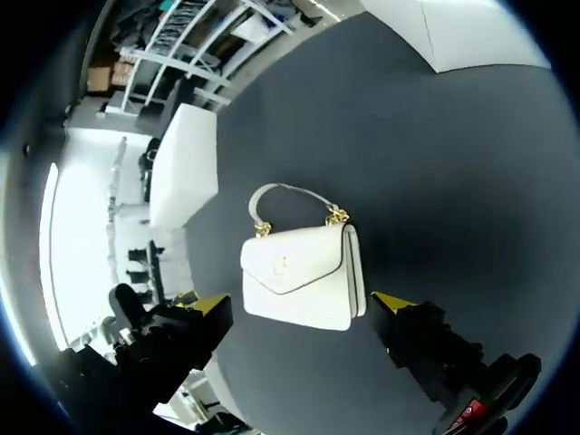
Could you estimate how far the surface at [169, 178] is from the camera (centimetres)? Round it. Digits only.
40
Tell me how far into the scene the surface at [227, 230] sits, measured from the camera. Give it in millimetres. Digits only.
457
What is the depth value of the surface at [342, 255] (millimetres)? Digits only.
214
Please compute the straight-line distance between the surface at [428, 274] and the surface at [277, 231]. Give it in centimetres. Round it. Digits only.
26
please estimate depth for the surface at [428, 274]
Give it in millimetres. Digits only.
196
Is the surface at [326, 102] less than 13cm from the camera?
No
